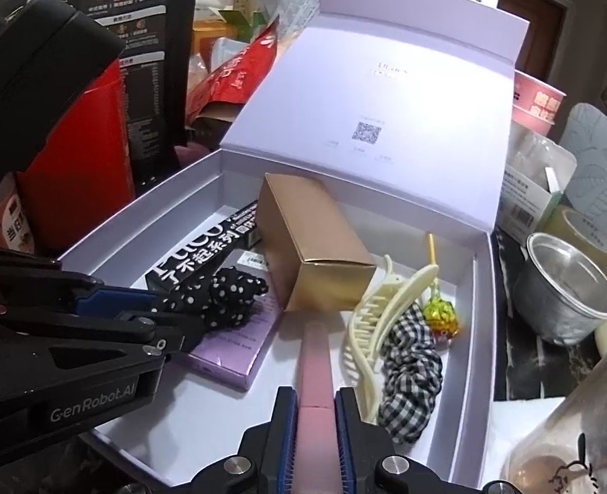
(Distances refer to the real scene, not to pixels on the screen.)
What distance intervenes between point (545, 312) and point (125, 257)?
290 millimetres

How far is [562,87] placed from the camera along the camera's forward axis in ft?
7.48

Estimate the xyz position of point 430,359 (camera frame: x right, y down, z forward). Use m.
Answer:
(0.065, 0.056, 0.163)

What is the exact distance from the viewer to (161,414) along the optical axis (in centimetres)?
14.8

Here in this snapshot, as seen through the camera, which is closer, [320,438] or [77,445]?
[320,438]

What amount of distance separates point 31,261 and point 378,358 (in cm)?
18.5

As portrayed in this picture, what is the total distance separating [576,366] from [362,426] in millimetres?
227

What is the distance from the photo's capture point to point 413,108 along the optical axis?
261 millimetres

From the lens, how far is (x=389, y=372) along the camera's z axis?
0.16 m

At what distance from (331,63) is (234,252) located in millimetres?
200

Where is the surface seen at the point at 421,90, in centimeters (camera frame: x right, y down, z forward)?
(9.9, -13.9, 26.8)

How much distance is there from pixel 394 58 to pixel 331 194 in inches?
6.26

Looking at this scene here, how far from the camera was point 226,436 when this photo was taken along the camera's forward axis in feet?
0.47

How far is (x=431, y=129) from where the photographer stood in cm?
25.1

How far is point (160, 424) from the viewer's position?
14.4cm

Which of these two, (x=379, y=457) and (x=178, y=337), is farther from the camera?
(x=178, y=337)

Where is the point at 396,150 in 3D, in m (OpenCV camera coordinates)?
(0.068, -0.074, 0.247)

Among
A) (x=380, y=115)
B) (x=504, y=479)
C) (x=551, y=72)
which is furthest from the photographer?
(x=551, y=72)

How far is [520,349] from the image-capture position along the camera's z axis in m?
0.21

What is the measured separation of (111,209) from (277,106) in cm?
15.9

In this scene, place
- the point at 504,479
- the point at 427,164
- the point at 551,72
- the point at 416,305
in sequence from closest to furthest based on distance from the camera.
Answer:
the point at 504,479
the point at 416,305
the point at 427,164
the point at 551,72

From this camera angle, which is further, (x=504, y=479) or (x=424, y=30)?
(x=424, y=30)

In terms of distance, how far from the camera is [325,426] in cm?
10.1
